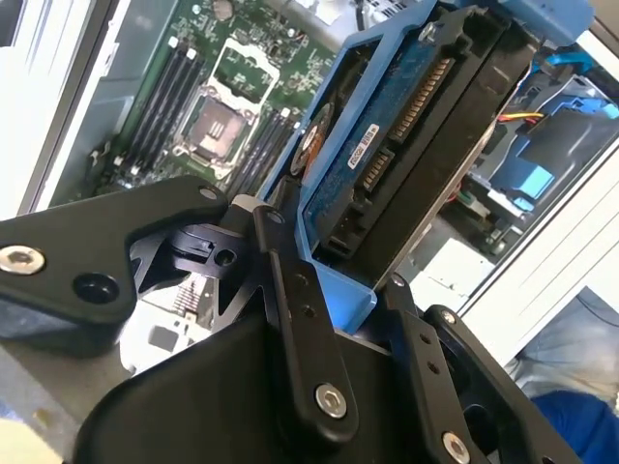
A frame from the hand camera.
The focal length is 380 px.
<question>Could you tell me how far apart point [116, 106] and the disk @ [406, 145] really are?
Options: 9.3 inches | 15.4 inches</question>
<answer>15.4 inches</answer>
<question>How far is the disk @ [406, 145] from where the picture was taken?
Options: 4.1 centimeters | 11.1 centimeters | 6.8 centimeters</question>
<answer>11.1 centimeters</answer>
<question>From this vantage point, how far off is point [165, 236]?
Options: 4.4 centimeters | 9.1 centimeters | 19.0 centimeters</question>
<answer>9.1 centimeters</answer>
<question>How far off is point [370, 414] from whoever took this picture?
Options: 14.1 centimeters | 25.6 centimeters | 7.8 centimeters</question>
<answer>7.8 centimeters</answer>
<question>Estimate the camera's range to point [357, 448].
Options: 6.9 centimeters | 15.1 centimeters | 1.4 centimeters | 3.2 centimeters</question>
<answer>6.9 centimeters</answer>
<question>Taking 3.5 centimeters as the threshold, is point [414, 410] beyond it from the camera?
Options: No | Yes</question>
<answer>Yes</answer>
